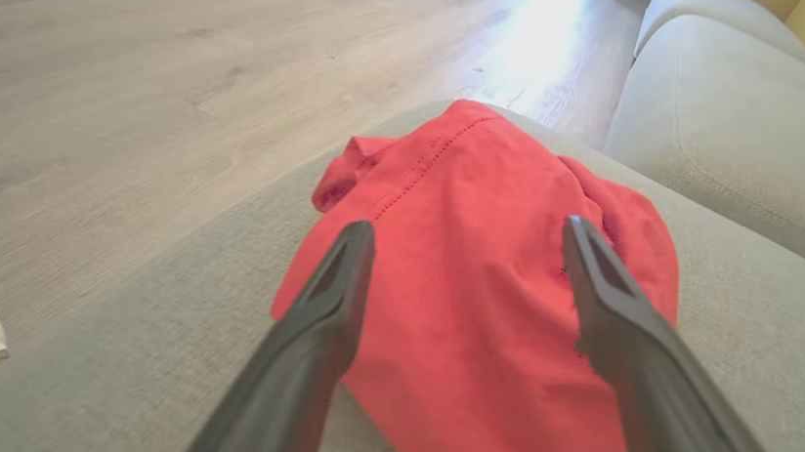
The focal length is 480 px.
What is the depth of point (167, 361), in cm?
18.2
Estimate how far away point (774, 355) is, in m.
0.268
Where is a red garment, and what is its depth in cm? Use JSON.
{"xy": [487, 402], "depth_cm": 15.2}
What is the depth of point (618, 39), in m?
2.318
